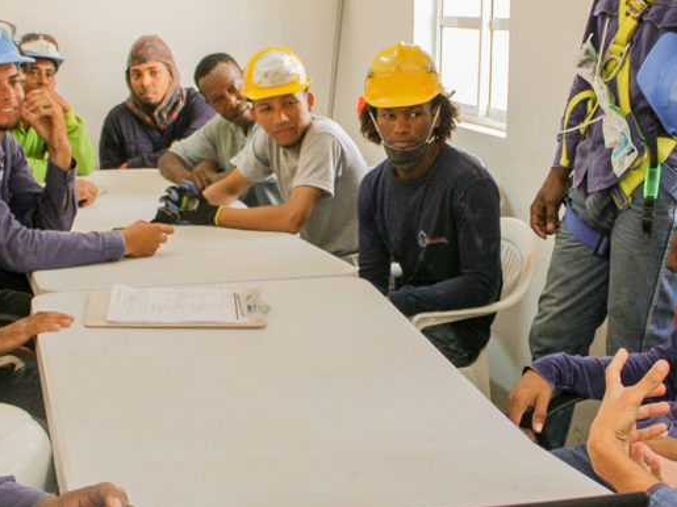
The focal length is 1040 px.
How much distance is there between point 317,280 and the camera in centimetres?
277

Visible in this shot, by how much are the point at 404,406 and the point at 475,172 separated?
1242 mm

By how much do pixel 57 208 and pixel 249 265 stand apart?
790 mm

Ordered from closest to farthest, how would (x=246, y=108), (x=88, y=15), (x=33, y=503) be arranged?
(x=33, y=503) < (x=246, y=108) < (x=88, y=15)

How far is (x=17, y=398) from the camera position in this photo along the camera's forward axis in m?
2.61

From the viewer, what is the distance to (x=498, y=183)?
4.31m

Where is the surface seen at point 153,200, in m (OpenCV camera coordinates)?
(-0.74, -0.21, 4.14)

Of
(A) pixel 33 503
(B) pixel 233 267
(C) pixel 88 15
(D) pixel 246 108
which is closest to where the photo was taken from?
(A) pixel 33 503

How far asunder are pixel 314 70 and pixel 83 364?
4.59 meters

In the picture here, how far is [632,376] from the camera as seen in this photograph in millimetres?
2008

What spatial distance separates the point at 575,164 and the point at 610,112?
0.22 metres

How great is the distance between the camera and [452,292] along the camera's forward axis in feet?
9.52

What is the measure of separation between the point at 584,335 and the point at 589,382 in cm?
80

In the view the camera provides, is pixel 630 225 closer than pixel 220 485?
No

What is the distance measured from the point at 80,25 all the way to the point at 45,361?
14.1 feet

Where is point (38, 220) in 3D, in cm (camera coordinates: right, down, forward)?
(-98, -11, 340)

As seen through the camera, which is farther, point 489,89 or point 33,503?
point 489,89

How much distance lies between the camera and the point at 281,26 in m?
6.34

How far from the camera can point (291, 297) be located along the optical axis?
2596mm

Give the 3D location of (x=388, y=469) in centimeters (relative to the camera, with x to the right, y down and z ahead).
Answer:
(8, 33, 161)

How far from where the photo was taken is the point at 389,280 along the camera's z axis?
10.7 feet

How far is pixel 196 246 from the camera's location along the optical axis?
3.24 metres

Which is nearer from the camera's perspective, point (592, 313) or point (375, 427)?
point (375, 427)
